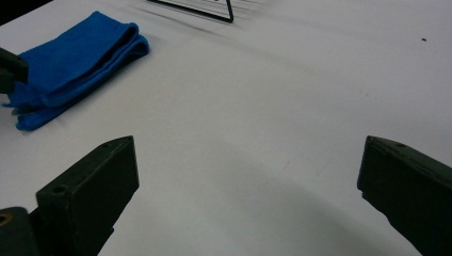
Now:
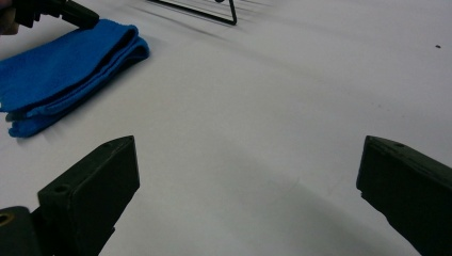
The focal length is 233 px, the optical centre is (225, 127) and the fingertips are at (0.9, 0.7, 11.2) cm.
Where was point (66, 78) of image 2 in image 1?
[69, 73]
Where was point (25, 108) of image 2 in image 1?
[30, 101]
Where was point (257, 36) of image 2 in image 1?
[253, 33]
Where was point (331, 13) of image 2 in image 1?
[325, 11]
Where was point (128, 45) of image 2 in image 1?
[129, 42]
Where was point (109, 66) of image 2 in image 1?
[111, 62]
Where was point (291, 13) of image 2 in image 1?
[287, 11]
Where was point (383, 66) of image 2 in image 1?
[374, 59]
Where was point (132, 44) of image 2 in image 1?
[133, 41]
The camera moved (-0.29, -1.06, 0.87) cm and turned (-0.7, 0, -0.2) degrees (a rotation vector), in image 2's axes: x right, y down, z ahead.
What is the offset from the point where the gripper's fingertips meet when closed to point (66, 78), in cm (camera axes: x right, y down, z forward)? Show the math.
Same point in image 1: (69, 73)
Lens distortion: small
Without the rotation = (69, 73) rotated by (0.7, 0, 0.2) degrees = (69, 69)
Parallax in y = 69 - 78 = -9 px, too small to triangulate
Depth ~ 24.1 cm
Right of the camera ~ -16.7 cm
Down from the camera ~ -5.2 cm
Offset = (right, down, depth) - fingertips = (-16.7, -5.2, 24.1) - (0.9, 0.7, 11.2) = (-17.6, -5.9, 12.9) cm
Would closing now pinch that exact spot? no
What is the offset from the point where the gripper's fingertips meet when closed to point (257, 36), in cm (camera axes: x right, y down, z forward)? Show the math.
Same point in image 1: (253, 33)
Lens distortion: small
Without the rotation = (253, 33) rotated by (0.7, 0, 0.2) degrees = (253, 30)
Parallax in y = 30 - 36 = -6 px, too small to triangulate
Depth ~ 24.1 cm
Right of the camera = (x - centre x) * depth / focal length = (257 - 225) * 24.1 / 233 = 3.3 cm
Down from the camera = (y - centre y) * depth / focal length = (36 - 127) * 24.1 / 233 = -9.4 cm
Offset = (right, down, depth) - fingertips = (3.3, -9.4, 24.1) - (0.9, 0.7, 11.2) = (2.4, -10.1, 12.9) cm
Would closing now pinch that exact spot? no
